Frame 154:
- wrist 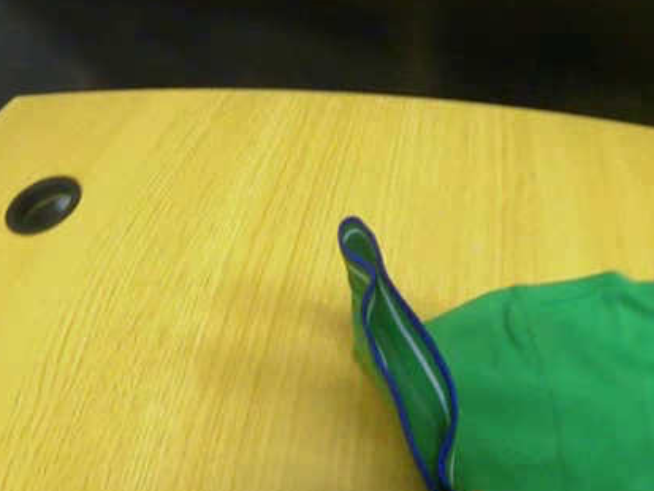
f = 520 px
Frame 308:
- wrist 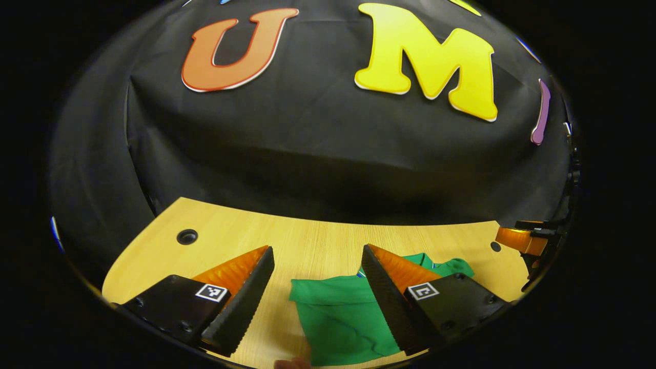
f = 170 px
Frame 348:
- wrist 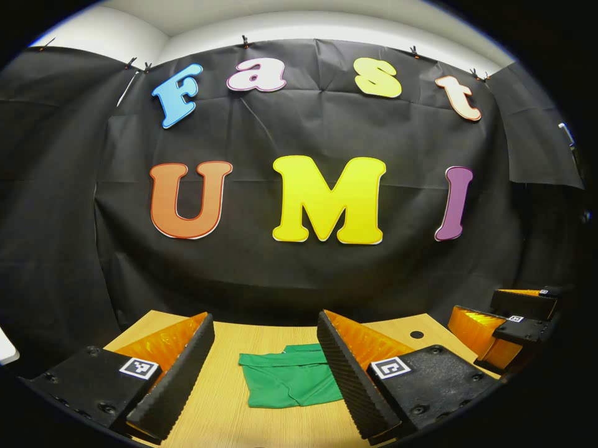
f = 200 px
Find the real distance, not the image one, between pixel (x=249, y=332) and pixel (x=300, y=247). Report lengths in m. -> 0.342 m
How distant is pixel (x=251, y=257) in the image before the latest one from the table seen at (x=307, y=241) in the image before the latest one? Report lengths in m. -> 0.209 m
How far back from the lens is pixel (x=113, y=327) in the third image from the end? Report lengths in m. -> 0.216 m
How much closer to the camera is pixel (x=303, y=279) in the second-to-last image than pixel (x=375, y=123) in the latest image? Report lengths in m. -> 0.298 m
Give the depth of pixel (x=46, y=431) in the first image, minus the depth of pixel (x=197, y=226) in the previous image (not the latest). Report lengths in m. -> -0.108 m
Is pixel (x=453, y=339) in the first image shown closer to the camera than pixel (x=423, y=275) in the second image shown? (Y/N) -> N
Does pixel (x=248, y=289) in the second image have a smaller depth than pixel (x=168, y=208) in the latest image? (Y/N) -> Y
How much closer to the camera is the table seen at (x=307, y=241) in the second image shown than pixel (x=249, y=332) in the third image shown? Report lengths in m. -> 0.208 m
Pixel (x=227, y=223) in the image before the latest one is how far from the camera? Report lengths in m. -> 0.320 m
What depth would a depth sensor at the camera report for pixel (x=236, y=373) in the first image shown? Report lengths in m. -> 0.196 m
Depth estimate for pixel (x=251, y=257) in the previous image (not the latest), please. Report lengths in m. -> 0.109 m
